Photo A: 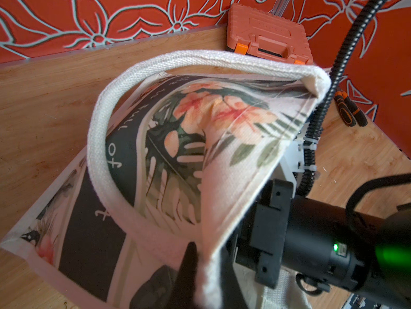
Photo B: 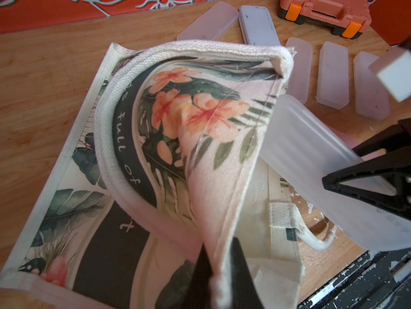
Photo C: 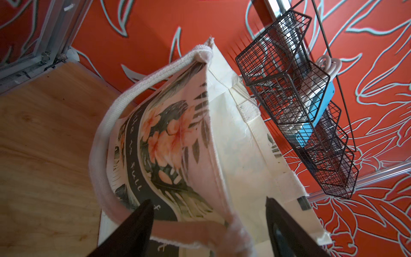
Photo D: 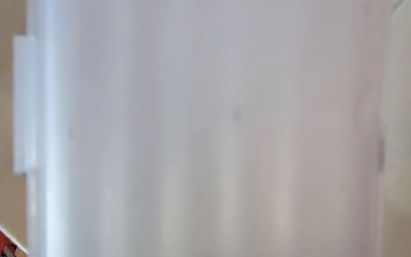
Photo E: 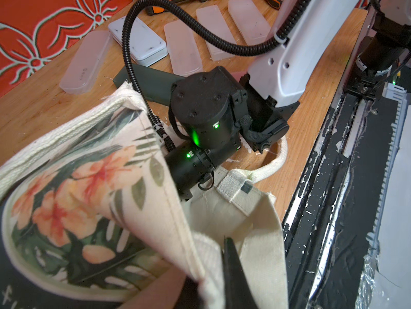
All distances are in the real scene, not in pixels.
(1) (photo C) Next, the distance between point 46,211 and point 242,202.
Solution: Roughly 10.9 in.
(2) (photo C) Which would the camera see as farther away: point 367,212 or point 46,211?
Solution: I think point 367,212.
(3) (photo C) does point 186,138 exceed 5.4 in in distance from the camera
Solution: nope
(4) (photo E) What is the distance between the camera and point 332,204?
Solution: About 10.9 in from the camera.
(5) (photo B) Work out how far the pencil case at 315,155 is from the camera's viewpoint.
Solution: Roughly 7.7 in from the viewpoint.
